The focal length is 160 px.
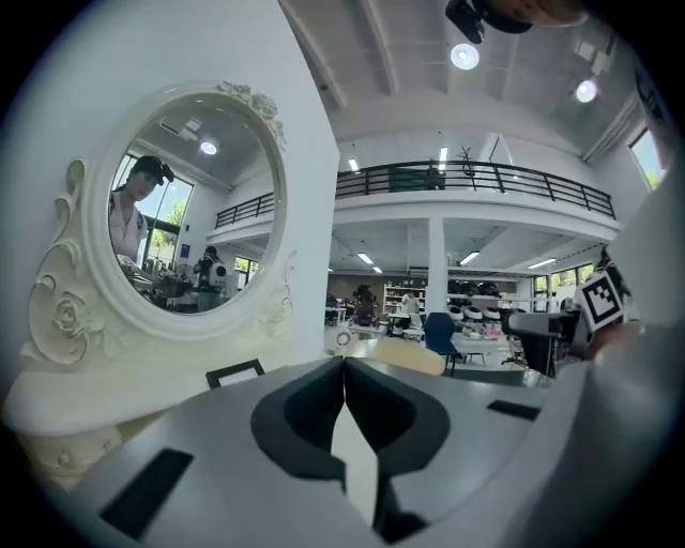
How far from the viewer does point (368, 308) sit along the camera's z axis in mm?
3549

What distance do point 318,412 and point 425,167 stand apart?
4946 mm

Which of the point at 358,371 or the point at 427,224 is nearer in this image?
the point at 358,371

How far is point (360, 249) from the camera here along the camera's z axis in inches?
214.52

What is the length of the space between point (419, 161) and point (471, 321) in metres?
4.195

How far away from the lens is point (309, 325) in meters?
0.729

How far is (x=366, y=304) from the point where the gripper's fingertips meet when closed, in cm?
358.0

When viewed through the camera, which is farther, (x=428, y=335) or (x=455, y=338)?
(x=455, y=338)

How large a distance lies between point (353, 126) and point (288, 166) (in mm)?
4222

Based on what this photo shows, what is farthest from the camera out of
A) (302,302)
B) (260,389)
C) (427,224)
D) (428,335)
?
(427,224)

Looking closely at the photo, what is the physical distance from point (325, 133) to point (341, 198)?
3.192 m

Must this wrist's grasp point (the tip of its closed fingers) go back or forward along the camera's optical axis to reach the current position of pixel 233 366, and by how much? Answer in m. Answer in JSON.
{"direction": "forward", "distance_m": 0.224}

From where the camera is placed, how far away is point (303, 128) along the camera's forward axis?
56.1 centimetres

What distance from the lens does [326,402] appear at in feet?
0.267

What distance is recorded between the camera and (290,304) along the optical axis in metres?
0.563

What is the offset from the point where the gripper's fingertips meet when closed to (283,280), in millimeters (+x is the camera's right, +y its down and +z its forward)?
(-207, -33, 412)

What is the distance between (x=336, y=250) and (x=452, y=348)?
4359 mm

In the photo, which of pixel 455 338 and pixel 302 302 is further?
pixel 455 338

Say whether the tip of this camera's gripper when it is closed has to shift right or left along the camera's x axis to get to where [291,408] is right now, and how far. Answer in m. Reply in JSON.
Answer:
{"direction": "left", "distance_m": 0.030}

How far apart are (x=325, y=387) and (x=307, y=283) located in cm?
64.0

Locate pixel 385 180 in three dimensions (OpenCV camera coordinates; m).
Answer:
(1.079, -2.363, 3.610)

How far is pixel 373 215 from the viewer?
133.38 inches

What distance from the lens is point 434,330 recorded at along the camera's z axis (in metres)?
2.354

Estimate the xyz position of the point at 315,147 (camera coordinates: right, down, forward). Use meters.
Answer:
(-0.140, -0.656, 0.694)

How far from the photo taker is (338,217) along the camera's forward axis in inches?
145.51

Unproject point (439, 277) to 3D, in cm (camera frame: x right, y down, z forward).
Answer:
(175.6, 5.0, 267.0)

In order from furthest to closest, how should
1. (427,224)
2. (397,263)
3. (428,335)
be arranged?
(397,263), (427,224), (428,335)
